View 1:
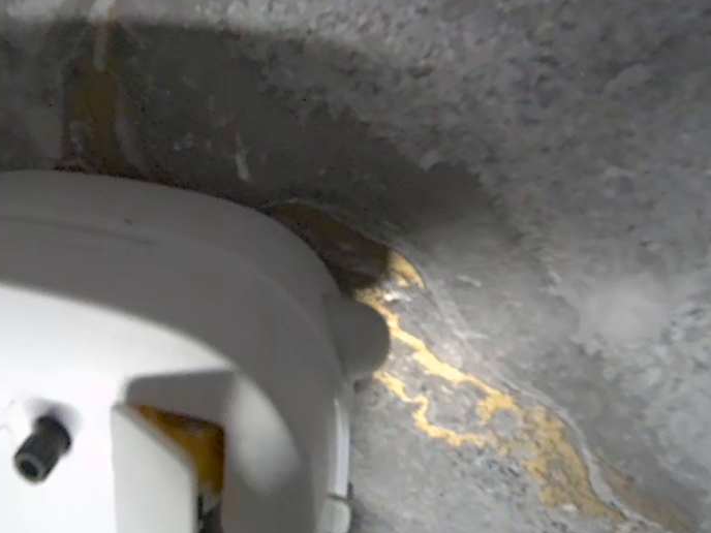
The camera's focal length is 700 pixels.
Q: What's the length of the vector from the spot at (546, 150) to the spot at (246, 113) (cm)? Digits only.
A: 4.7
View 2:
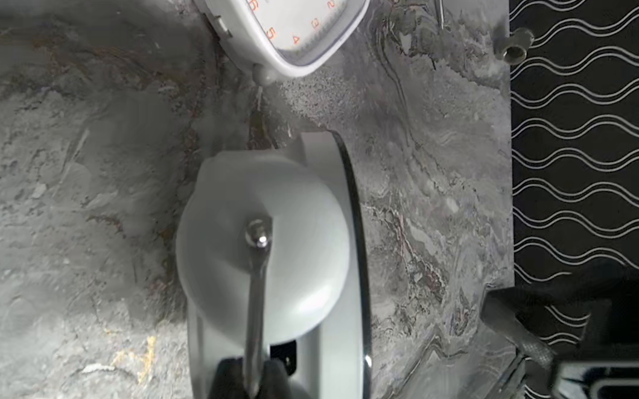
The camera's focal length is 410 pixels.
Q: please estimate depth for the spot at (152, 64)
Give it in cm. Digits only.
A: 18.0
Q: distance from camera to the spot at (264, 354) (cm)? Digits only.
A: 9.7
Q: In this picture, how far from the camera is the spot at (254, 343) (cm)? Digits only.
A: 8.8
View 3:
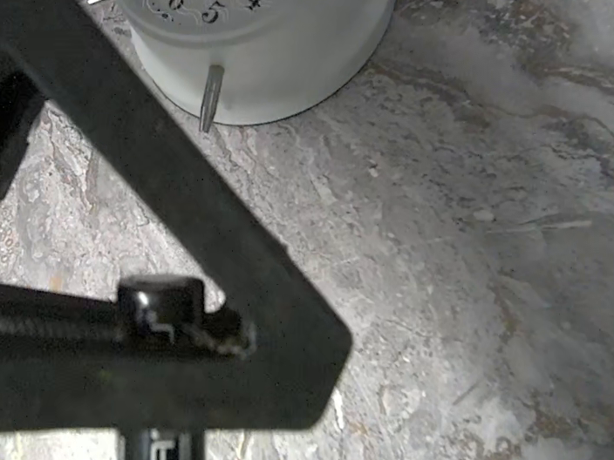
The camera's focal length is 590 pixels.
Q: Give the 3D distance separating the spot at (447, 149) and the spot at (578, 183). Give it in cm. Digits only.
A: 4.1
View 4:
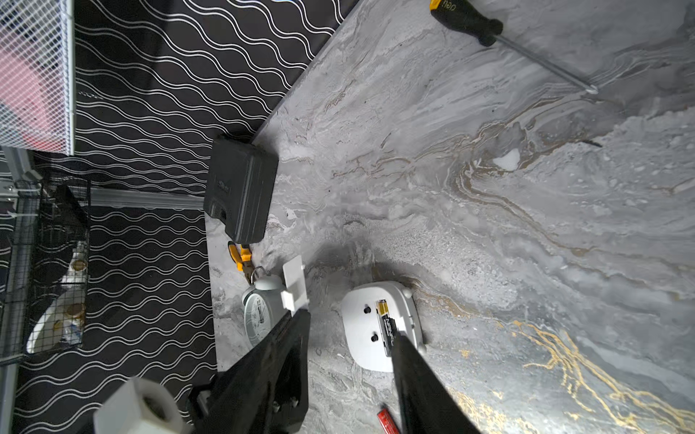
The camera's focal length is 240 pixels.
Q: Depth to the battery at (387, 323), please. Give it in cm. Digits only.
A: 27.8
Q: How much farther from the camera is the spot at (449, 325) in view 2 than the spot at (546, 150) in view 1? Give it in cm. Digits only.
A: 36.7
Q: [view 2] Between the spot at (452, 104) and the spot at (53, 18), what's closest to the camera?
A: spot at (53, 18)
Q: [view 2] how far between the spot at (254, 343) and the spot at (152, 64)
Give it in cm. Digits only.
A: 14.4
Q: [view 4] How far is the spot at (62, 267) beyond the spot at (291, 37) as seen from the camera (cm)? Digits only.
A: 16.2
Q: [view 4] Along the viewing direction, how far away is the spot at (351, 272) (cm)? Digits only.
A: 36.6
